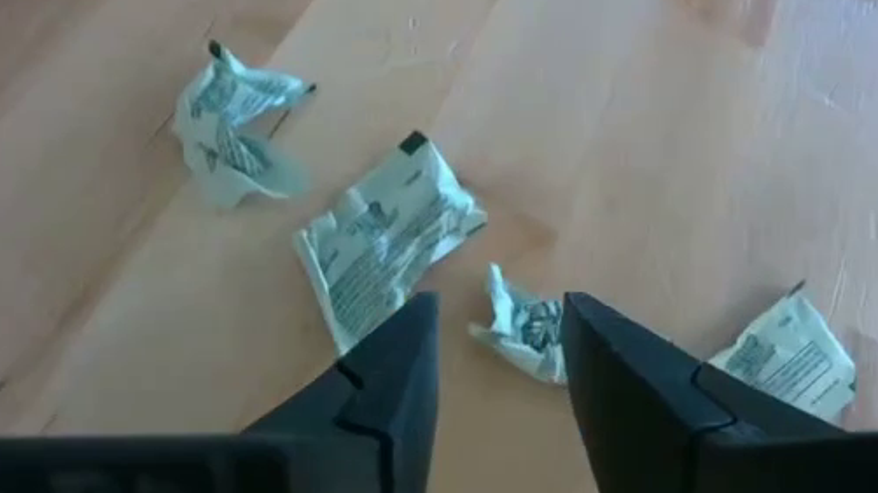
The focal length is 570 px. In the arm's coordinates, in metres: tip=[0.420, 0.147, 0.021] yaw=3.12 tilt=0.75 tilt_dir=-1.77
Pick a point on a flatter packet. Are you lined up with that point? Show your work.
Flatter packet: at (380, 243)
Where the gripper would land if lowered vertically: (496, 339)
Offset right in the image ~ -0.026 m
Offset up in the image ~ 0.023 m
Image right, in the arm's axes = (cos(yaw), sin(yaw)) = (cos(3.12), sin(3.12)) = (-1.000, 0.022)
Image up, in the arm's axes = (-sin(yaw), cos(yaw)) = (-0.022, -1.000)
Move = offset right * image right + offset up * image up = -0.026 * (-1.000, 0.022) + 0.023 * (-0.022, -1.000) = (0.025, -0.024) m
Goal = tip + move = (0.420, 0.147) + (0.025, -0.024) = (0.445, 0.123) m
Distance to move = sqrt(0.025**2 + (-0.024)**2) = 0.035 m
Lined up (within 0.02 m)? 0.035 >= 0.02, so no
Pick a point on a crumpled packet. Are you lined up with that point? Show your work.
Crumpled packet: at (520, 322)
Where the gripper would land if lowered vertically: (496, 339)
Offset right in the image ~ 0.007 m
Offset up in the image ~ 0.005 m
Image right, in the arm's axes = (cos(yaw), sin(yaw)) = (cos(3.12), sin(3.12)) = (-1.000, 0.022)
Image up, in the arm's axes = (-sin(yaw), cos(yaw)) = (-0.022, -1.000)
Move = offset right * image right + offset up * image up = 0.007 * (-1.000, 0.022) + 0.005 * (-0.022, -1.000) = (-0.007, -0.005) m
Goal = tip + move = (0.420, 0.147) + (-0.007, -0.005) = (0.413, 0.142) m
Distance to move = sqrt((-0.007)**2 + (-0.005)**2) = 0.009 m
Lined up (within 0.02 m)? 0.009 < 0.02, so yes
